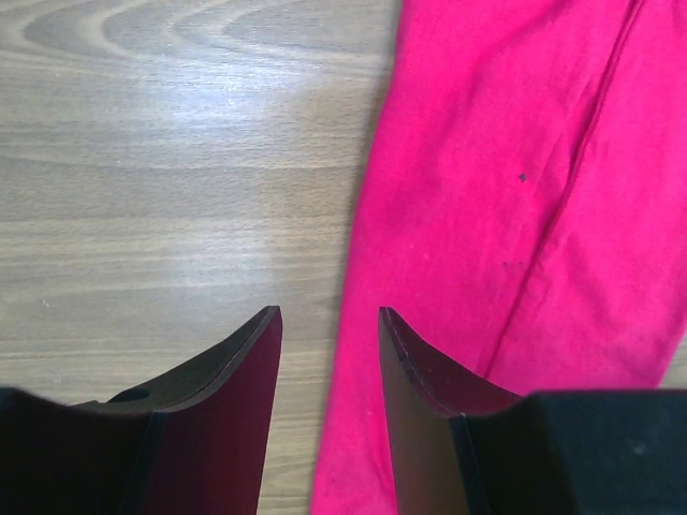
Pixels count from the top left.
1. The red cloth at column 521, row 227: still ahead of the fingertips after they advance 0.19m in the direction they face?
No
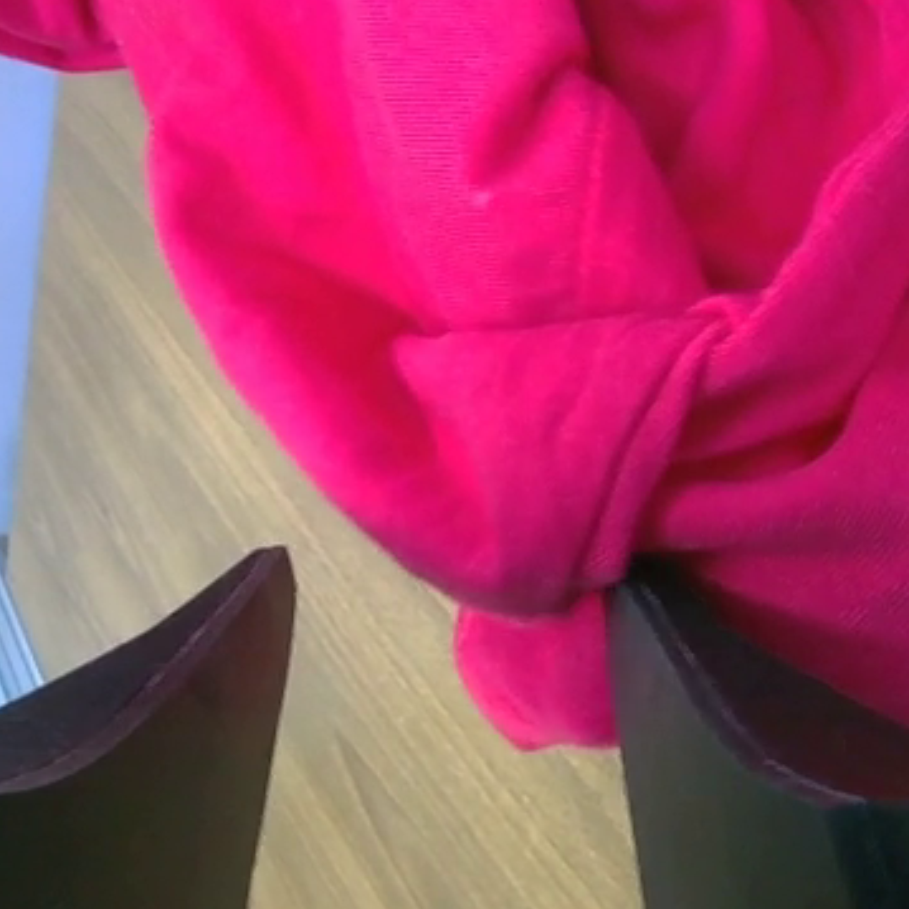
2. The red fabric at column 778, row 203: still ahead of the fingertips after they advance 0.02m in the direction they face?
Yes
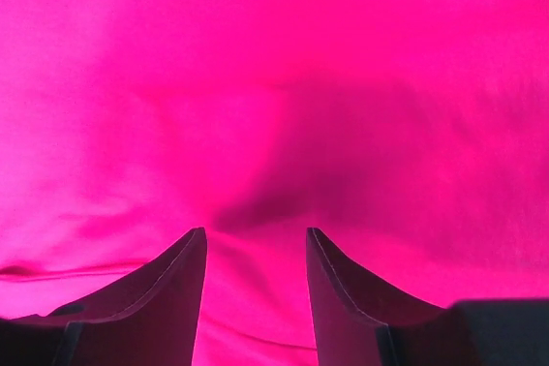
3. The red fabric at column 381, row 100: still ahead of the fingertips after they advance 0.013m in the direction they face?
Yes
